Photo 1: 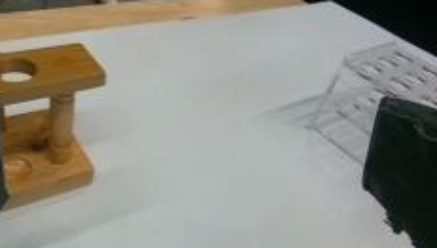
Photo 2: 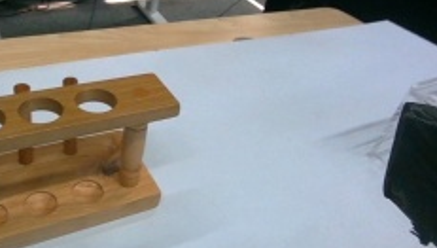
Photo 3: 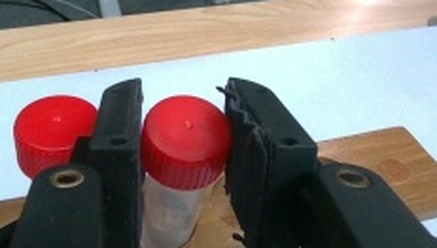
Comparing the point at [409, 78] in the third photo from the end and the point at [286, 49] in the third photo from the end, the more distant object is the point at [286, 49] in the third photo from the end.
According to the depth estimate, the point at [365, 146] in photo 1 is 37cm from the camera.
